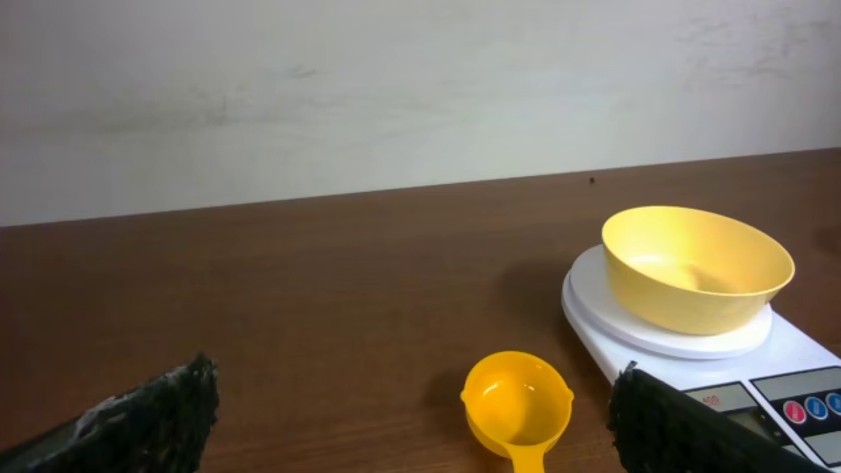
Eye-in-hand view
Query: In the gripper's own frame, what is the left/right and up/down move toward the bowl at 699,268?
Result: 23.0 centimetres to the right, 10.5 centimetres down
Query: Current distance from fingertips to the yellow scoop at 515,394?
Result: 20.8 centimetres
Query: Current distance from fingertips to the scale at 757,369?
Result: 29.8 centimetres
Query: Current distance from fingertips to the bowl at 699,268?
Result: 34.3 centimetres
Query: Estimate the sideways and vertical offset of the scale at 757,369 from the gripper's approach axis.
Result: 22.6 centimetres to the right, 13.1 centimetres down
